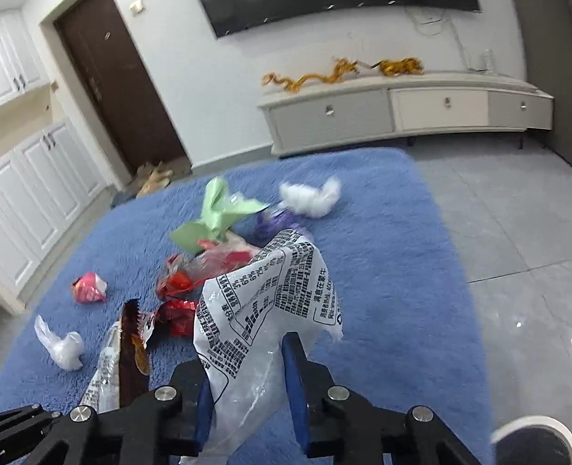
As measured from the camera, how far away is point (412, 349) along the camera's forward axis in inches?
6.44

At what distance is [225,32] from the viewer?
47.36 inches

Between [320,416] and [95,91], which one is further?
[95,91]

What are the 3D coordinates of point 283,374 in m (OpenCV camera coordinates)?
(0.000, 0.054, 0.100)

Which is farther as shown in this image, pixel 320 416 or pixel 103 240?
pixel 103 240

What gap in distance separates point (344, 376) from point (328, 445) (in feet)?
0.37

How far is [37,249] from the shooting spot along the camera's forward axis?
146.0 cm

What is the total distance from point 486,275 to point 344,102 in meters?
0.97

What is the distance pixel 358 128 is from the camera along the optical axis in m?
1.33

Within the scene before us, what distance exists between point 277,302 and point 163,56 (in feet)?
5.88

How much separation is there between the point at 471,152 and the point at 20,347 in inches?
75.05

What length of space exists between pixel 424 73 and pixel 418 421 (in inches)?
65.99

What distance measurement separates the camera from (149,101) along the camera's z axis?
6.720ft

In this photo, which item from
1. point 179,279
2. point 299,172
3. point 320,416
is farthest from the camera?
point 299,172

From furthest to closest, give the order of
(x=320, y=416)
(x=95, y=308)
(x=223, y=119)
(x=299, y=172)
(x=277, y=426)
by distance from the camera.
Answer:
(x=223, y=119) > (x=299, y=172) > (x=95, y=308) > (x=277, y=426) > (x=320, y=416)

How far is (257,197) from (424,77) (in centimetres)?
134.0

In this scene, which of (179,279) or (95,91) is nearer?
(179,279)

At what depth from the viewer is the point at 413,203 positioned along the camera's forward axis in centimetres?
28.2

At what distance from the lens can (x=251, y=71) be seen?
1410 mm

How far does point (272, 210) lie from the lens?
0.28m

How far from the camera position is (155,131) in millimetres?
2225

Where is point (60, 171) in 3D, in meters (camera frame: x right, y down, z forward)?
(-1.827, -0.586, 1.758)

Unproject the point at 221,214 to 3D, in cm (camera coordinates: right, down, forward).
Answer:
(-6.1, -1.8, 26.6)
